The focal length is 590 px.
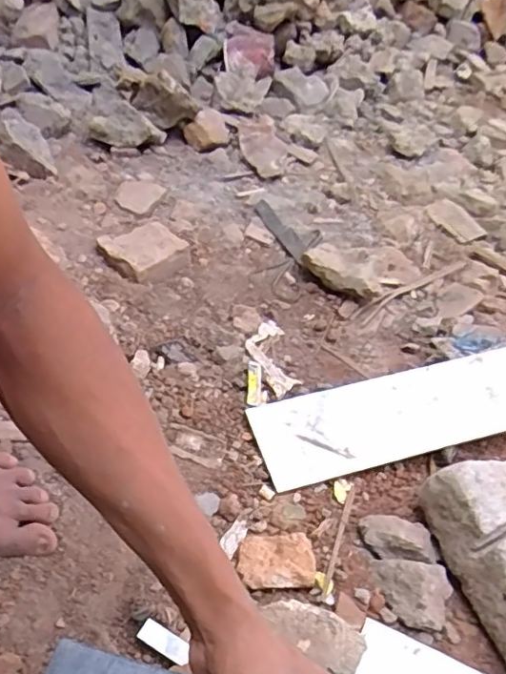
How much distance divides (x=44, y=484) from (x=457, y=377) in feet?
1.51

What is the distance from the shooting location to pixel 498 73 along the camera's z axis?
1.32 meters

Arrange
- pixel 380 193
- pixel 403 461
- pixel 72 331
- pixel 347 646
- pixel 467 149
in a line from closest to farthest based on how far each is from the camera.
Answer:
pixel 72 331 < pixel 347 646 < pixel 403 461 < pixel 380 193 < pixel 467 149

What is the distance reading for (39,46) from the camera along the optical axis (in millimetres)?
1147

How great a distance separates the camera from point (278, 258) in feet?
2.80

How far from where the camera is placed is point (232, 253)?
33.21 inches

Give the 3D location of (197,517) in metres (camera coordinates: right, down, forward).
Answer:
(-0.034, 0.111, 0.343)

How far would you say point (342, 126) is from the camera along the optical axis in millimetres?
1119

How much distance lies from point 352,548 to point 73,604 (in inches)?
10.09

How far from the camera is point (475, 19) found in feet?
4.44

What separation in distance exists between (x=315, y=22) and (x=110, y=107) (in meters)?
0.42

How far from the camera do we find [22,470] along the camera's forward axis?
52.8 cm

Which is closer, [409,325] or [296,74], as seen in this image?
[409,325]

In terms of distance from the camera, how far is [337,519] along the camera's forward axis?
0.56 m

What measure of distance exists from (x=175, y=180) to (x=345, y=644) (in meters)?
0.73

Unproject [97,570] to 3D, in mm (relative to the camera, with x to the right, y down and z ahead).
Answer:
(-139, 209, 488)

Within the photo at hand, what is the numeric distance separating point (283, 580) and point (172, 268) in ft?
1.44

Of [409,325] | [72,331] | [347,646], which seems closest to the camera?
[72,331]

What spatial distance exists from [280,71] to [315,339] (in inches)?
25.02

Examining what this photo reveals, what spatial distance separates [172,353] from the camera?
0.68 m

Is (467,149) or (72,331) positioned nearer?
(72,331)

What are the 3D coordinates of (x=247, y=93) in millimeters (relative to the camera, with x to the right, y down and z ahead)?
(-15, -409, 1099)

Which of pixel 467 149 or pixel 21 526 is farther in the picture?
pixel 467 149
